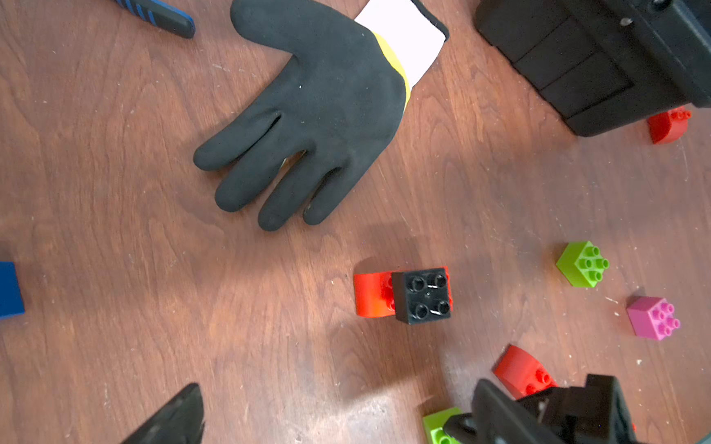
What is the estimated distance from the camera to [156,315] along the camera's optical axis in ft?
0.584

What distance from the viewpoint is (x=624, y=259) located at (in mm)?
330

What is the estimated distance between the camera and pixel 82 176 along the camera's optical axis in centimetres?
17.7

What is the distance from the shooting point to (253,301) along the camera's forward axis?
19.9 cm

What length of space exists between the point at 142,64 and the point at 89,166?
79 millimetres

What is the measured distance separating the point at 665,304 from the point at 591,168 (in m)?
0.155

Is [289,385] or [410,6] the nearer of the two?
[289,385]

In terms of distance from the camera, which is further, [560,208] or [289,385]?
[560,208]

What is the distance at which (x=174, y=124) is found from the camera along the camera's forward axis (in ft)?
0.654

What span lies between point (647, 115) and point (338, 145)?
294mm

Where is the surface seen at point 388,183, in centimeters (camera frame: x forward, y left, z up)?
(25.0, -2.9, 3.2)

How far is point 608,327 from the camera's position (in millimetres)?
309

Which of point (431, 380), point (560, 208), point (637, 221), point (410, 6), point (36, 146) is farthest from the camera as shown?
point (637, 221)

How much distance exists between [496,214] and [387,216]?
0.388 ft

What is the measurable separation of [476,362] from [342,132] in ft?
0.736

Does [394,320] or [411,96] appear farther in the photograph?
[411,96]

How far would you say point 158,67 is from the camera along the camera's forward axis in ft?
0.661

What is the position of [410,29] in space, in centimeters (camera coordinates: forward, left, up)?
(25.9, -4.8, 16.2)

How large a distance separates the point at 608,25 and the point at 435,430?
33.5 cm

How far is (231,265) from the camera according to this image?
0.198 meters

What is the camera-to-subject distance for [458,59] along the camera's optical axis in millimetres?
294

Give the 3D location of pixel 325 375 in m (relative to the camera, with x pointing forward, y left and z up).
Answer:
(0.209, 0.023, -0.113)

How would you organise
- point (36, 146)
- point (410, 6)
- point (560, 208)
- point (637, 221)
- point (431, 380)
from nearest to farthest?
point (36, 146), point (431, 380), point (410, 6), point (560, 208), point (637, 221)
